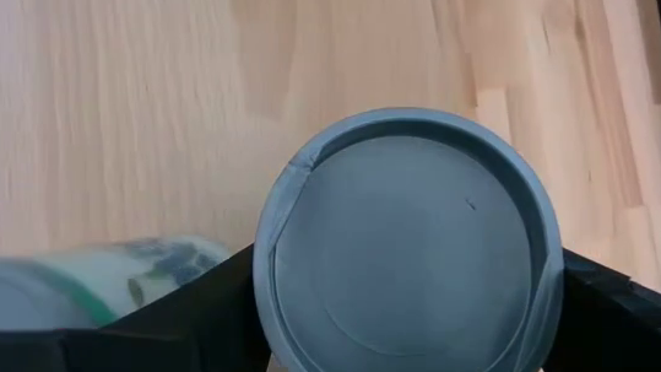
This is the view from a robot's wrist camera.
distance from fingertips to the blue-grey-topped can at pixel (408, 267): 1.0cm
